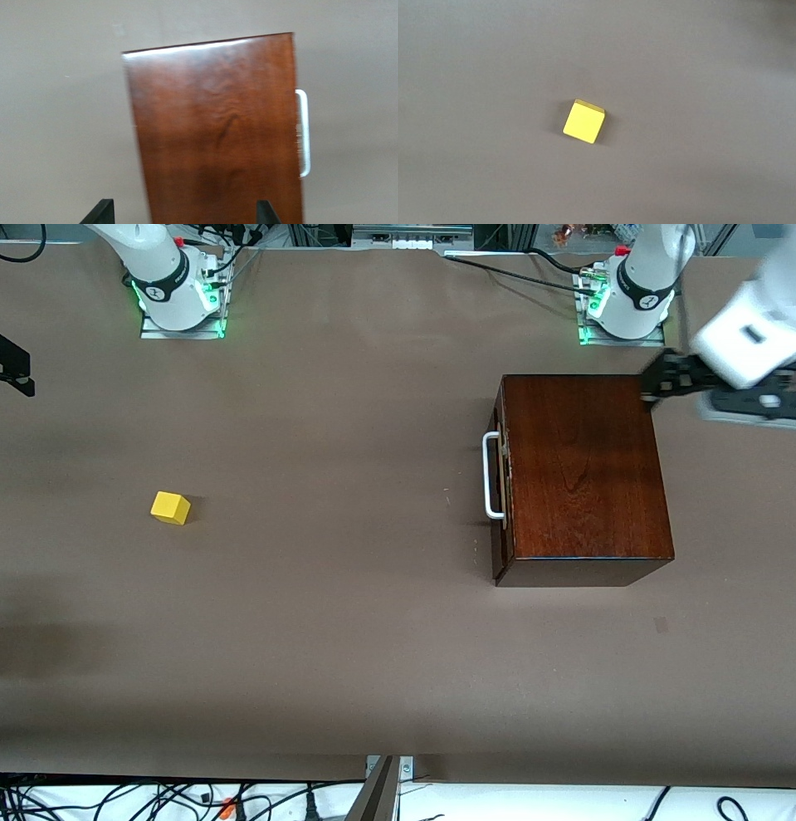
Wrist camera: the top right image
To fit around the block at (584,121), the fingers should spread 5.3 centimeters.
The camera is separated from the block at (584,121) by 56.9 centimeters.
